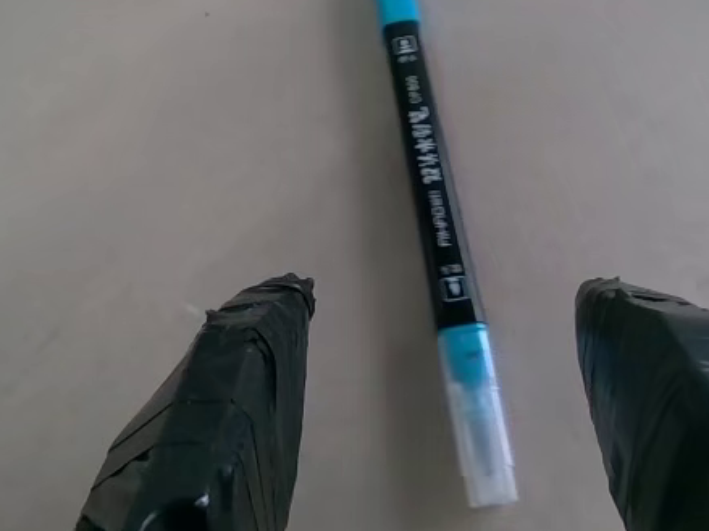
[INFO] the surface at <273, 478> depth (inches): 3.0
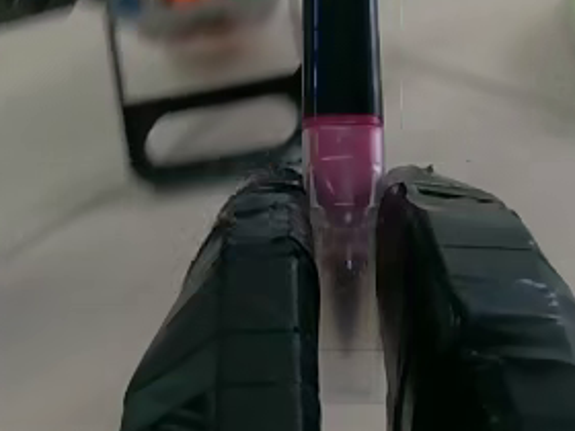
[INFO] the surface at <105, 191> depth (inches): 12.7
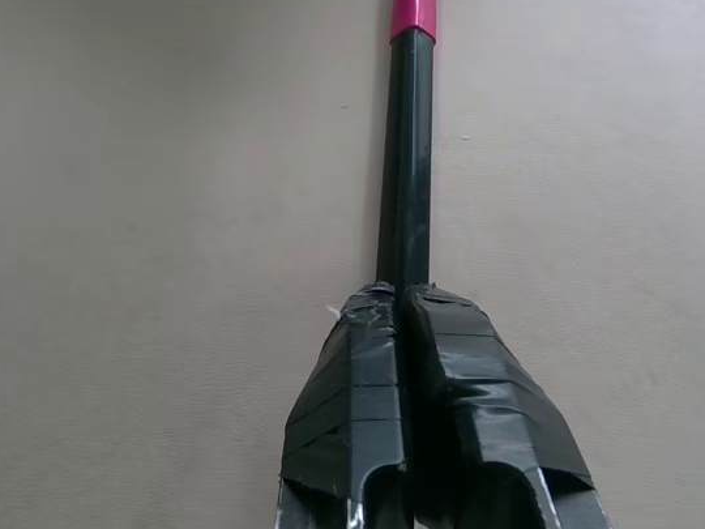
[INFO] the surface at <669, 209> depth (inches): 4.8
